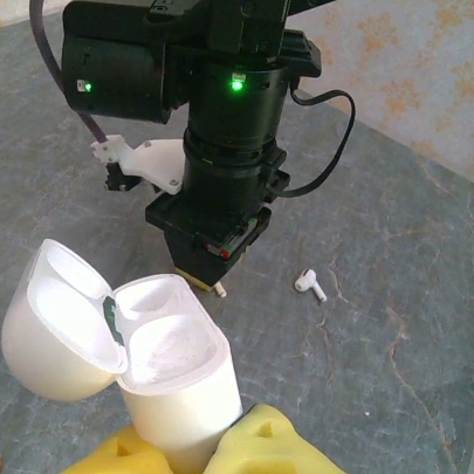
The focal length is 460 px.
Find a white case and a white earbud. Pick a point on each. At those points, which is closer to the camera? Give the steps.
White case: at (170, 365), depth ≈ 8.3 cm
White earbud: at (308, 281), depth ≈ 42.0 cm
Comparison: 8.3 < 42.0
Answer: white case
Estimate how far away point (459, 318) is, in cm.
44.5
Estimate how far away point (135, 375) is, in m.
0.080
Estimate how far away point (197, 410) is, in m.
0.078
